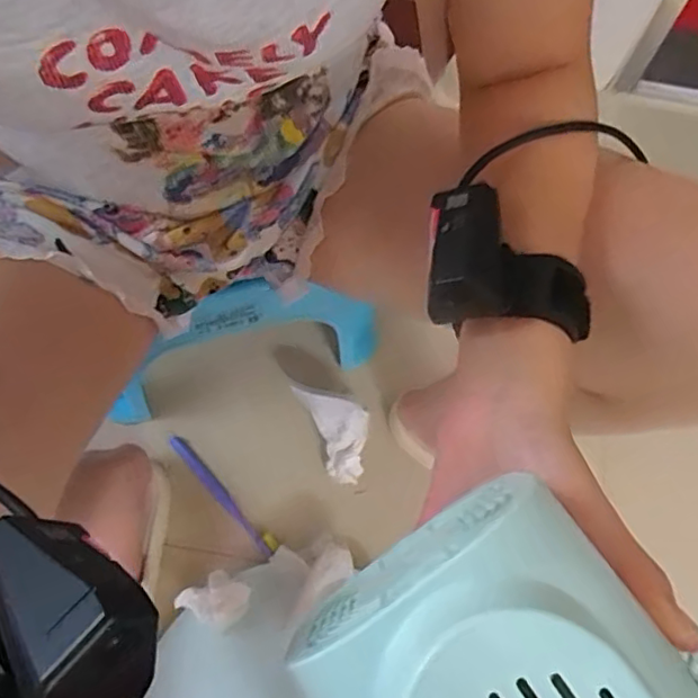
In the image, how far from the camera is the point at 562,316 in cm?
30.6

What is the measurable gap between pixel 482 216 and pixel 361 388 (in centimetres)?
50.6

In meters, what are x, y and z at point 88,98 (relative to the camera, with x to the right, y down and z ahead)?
(-0.117, -0.112, 0.289)

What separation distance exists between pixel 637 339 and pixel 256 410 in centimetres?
51.9

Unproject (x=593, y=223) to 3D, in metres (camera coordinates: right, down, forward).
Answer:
(0.135, -0.069, 0.356)

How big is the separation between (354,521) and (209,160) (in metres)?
0.47

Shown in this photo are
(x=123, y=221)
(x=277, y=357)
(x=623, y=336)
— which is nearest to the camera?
(x=623, y=336)

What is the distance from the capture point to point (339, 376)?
808 mm

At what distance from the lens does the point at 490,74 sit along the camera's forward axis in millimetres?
372

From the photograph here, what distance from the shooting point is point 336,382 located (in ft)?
2.65

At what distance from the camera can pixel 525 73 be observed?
14.41 inches

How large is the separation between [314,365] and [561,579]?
64.2 cm

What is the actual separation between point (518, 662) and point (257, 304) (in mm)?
497

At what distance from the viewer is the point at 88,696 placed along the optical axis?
17.1 cm

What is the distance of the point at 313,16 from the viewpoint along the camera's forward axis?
27.5cm

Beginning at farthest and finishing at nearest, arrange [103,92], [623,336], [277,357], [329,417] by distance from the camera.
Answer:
[277,357] → [329,417] → [623,336] → [103,92]

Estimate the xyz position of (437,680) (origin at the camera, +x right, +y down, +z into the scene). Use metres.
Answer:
(0.021, 0.081, 0.157)

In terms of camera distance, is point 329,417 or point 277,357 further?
point 277,357

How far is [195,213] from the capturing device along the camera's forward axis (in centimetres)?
44.2

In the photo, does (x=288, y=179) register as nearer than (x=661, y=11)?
Yes

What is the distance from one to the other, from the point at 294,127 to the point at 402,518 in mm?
473

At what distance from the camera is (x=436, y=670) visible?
157 mm

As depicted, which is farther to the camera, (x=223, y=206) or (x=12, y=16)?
(x=223, y=206)
